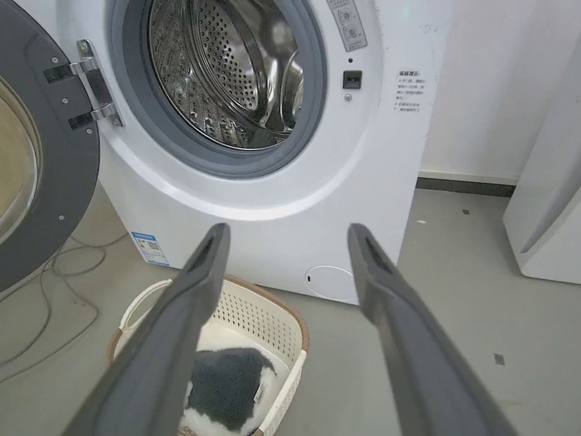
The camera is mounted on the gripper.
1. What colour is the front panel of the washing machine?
The front panel of the washing machine is white.
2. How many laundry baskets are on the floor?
There is one laundry basket on the floor.
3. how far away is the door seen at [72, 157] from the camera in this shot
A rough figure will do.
46 cm
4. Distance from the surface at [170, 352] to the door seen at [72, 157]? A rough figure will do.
53 cm
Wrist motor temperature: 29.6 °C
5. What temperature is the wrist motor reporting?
29.6 °C
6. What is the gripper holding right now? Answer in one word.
Nothing
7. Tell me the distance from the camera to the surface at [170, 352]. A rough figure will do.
7 cm
